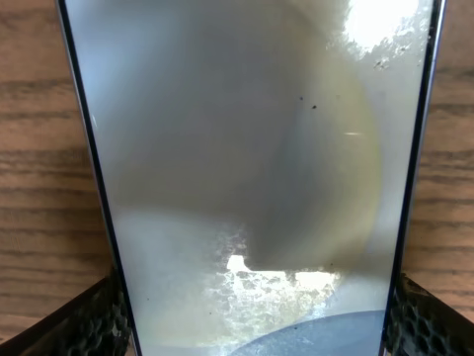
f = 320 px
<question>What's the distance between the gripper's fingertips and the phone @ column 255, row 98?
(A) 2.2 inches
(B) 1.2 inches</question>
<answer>(A) 2.2 inches</answer>
